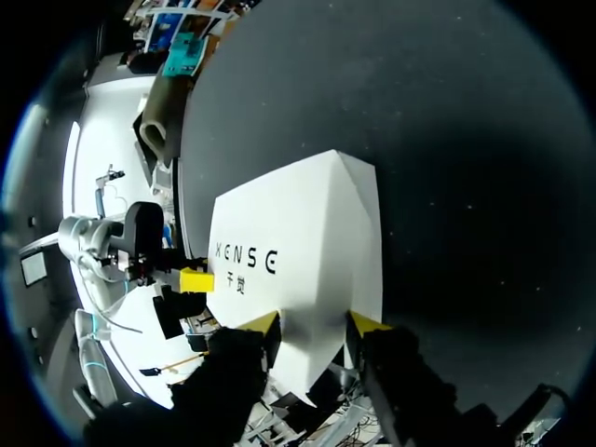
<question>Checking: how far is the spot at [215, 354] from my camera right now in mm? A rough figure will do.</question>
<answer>Around 63mm</answer>
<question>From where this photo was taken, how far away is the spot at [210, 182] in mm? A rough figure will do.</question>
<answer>Around 356mm</answer>
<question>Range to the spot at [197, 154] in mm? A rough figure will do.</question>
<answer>Around 426mm</answer>
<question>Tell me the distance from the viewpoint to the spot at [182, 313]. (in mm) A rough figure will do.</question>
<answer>Around 1931mm</answer>
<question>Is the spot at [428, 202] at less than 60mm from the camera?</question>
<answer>No</answer>
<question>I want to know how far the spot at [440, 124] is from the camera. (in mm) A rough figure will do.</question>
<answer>Around 84mm</answer>
